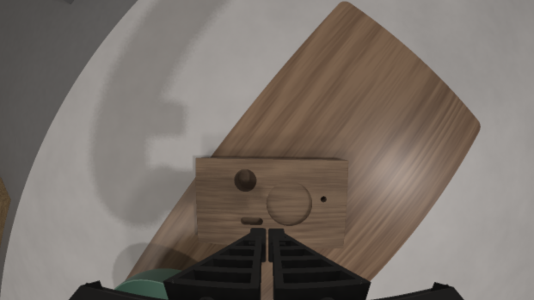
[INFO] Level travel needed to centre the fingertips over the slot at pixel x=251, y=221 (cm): 4 cm
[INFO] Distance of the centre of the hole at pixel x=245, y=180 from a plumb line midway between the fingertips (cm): 4 cm
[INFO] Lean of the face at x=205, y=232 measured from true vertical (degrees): 90°
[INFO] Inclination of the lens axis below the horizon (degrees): 85°
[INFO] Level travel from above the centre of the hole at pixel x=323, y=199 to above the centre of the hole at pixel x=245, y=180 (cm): 8 cm
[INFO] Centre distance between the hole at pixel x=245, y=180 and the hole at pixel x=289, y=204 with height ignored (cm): 5 cm
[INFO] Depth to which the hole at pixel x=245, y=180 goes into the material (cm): 2 cm
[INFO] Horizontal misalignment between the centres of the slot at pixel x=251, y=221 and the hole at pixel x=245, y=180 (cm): 4 cm
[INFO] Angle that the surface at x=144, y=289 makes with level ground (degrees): 50°
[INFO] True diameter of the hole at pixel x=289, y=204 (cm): 4 cm
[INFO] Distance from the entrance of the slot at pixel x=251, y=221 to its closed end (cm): 1 cm
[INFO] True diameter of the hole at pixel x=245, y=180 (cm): 2 cm
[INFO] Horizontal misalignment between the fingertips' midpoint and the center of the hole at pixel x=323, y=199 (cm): 4 cm
